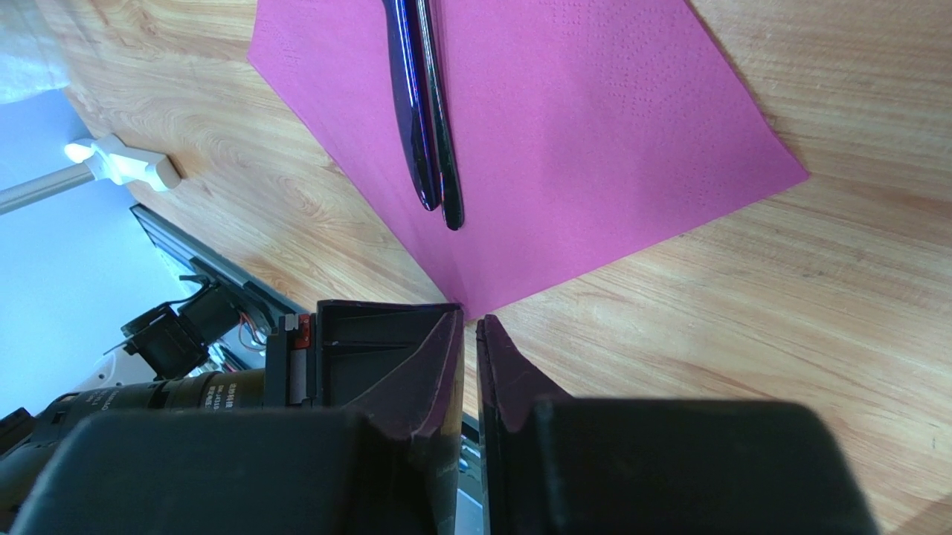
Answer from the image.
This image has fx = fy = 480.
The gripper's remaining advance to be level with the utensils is 97 mm.
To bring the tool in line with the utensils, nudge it left.
